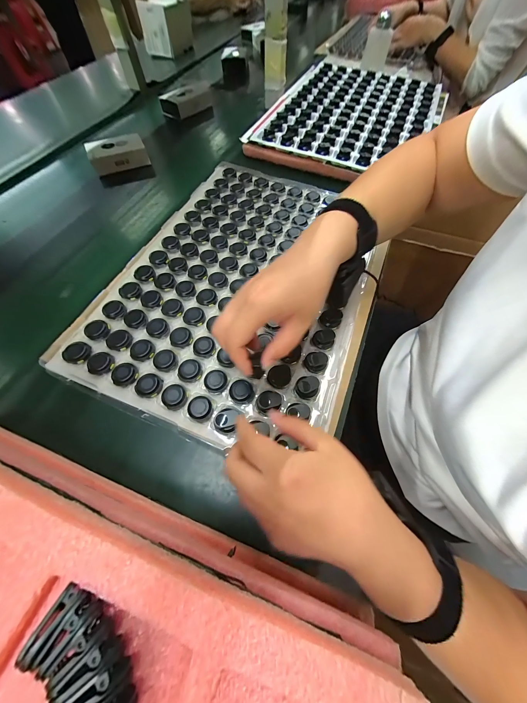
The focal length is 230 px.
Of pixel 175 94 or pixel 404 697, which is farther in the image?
pixel 175 94

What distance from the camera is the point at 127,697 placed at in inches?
4.06

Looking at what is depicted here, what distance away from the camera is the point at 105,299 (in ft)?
1.12

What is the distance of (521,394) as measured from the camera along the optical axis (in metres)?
0.17

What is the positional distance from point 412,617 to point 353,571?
0.150 ft

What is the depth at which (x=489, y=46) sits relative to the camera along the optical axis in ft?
2.15

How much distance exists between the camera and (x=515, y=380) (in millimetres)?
174

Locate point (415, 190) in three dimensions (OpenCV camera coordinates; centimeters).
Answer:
(16.7, -17.7, 25.8)

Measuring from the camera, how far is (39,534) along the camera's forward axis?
12.5 cm

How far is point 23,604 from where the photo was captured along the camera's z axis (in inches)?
4.51

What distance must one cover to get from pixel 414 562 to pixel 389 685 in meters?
0.08

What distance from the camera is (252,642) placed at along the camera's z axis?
0.366 ft

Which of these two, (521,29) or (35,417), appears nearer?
(35,417)

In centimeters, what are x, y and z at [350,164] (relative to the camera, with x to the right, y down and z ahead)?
(17.9, -38.3, 48.2)

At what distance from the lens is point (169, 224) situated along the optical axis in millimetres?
415

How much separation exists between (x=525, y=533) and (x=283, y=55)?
0.91 metres

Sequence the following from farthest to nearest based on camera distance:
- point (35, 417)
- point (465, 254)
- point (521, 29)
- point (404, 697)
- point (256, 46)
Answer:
1. point (256, 46)
2. point (521, 29)
3. point (465, 254)
4. point (35, 417)
5. point (404, 697)

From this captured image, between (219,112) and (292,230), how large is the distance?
22.77 inches

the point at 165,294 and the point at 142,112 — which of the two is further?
the point at 142,112

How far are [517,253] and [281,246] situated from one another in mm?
297

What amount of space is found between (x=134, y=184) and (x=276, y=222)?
0.35 m

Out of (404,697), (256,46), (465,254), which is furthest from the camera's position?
(256,46)

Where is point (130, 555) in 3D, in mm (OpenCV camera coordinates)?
(-70, 107, 123)
